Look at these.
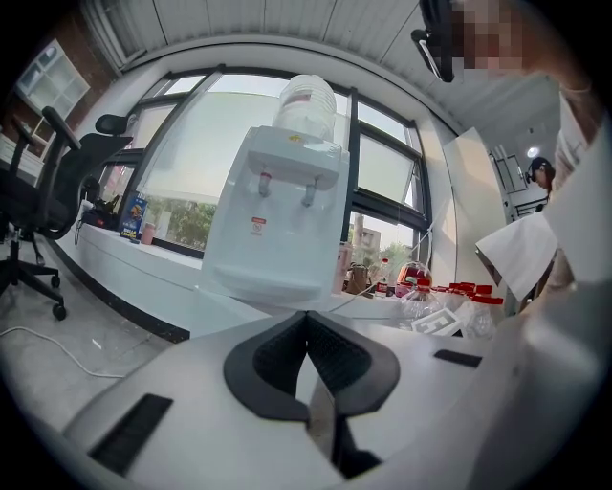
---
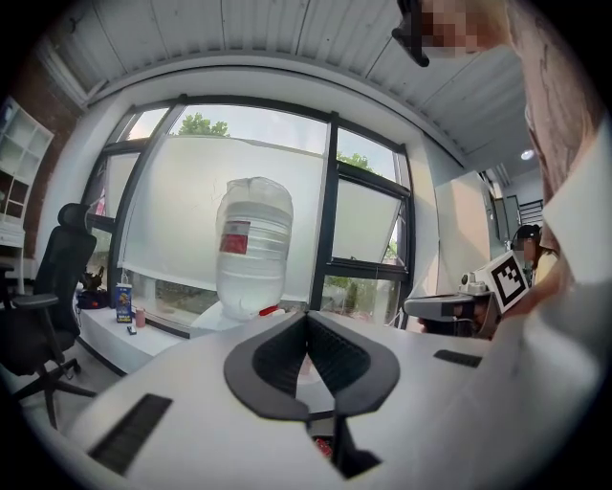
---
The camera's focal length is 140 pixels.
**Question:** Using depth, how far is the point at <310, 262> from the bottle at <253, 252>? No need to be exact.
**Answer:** The direct distance between the point at <310, 262> and the bottle at <253, 252> works out to 26 in.

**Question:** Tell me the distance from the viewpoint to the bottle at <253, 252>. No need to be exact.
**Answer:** The bottle at <253, 252> lies at roughly 16 in from the camera.

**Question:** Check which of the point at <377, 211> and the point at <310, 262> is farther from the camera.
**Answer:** Out of the point at <377, 211> and the point at <310, 262>, the one further from the camera is the point at <377, 211>.

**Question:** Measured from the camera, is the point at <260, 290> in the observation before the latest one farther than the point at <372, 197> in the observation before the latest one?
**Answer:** No.

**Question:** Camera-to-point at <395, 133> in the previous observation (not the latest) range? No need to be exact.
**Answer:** The range from the camera to the point at <395, 133> in the previous observation (not the latest) is 54 in.

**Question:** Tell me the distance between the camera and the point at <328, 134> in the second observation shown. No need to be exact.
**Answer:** The image puts the point at <328, 134> in the second observation shown at a depth of 46 in.

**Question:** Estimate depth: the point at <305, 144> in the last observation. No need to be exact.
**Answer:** The range from the camera to the point at <305, 144> in the last observation is 45 in.

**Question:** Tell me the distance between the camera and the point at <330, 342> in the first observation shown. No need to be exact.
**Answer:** The depth of the point at <330, 342> in the first observation shown is 3 in.

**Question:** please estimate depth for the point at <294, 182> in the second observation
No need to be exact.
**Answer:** The scene depth at the point at <294, 182> in the second observation is 43 in.

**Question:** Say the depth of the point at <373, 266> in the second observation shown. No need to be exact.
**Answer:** The distance between the lens and the point at <373, 266> in the second observation shown is 43 in.

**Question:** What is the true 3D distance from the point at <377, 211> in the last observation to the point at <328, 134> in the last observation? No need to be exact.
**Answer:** The distance from the point at <377, 211> in the last observation to the point at <328, 134> in the last observation is 34 in.

